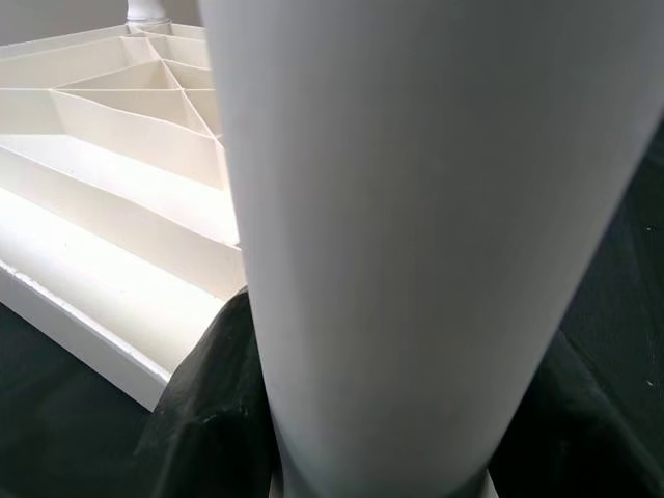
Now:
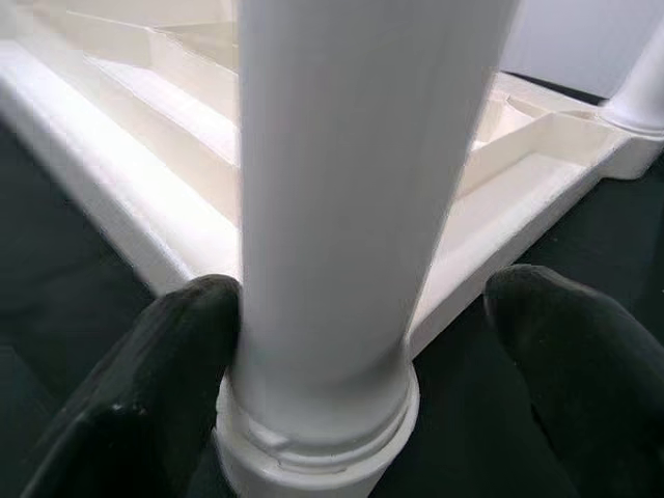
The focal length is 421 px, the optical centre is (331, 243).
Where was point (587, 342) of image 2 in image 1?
on the gripper
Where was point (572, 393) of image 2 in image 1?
on the gripper
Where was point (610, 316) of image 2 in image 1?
on the gripper
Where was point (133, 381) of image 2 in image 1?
on the gripper
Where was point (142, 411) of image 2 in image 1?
on the gripper
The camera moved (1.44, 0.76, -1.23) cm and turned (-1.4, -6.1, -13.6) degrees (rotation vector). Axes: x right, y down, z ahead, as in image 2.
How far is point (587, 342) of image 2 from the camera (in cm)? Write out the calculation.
Match in image 1: it moves with the camera, so can't triangulate
Depth by eye ≈ 6.8 cm
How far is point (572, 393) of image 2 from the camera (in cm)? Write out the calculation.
Match in image 1: it moves with the camera, so can't triangulate
Depth by eye ≈ 6.8 cm
